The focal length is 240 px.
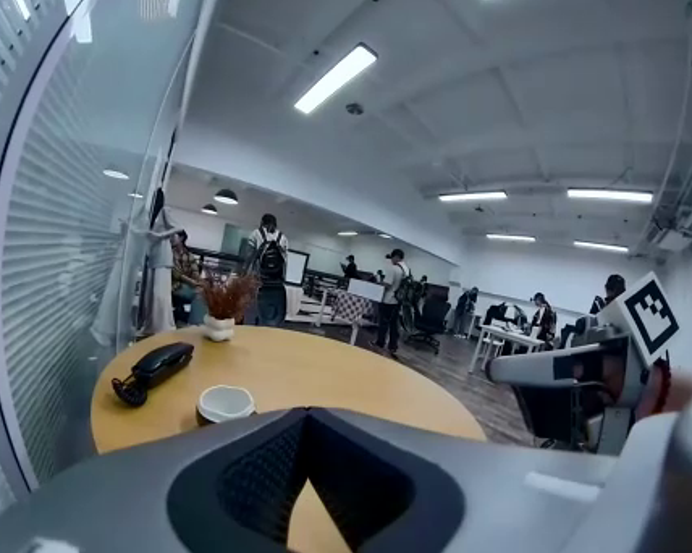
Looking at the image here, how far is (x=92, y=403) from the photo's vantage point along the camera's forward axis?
0.824 feet

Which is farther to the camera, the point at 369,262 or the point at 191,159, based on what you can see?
the point at 369,262

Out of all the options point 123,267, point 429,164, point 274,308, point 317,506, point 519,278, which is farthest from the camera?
point 519,278

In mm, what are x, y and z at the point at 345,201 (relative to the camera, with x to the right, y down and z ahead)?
(3, -1395, 4454)

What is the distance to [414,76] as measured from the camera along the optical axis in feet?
8.945

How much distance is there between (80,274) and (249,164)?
10.952ft

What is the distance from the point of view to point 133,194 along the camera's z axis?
924mm

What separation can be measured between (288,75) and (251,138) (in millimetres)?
1050

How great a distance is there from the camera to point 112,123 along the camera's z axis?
0.440 meters

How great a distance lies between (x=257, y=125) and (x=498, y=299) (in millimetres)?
6491

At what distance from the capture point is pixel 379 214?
5.011 m

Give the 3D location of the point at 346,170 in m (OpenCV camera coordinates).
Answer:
(0.048, -1.972, 4.389)

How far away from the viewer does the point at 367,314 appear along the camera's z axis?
3804mm

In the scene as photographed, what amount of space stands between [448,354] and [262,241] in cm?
385.8

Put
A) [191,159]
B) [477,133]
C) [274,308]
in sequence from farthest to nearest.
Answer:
1. [477,133]
2. [191,159]
3. [274,308]

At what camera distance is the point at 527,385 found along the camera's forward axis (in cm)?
18.3

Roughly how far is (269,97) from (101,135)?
3.706 meters

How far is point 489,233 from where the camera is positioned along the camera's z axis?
606.5 cm

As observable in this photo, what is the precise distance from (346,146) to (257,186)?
191.0cm

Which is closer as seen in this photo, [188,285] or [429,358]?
[188,285]

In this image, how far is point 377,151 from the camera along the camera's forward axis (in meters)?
4.567

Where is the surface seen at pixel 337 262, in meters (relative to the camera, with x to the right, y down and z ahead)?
(-0.204, -0.325, 5.715)
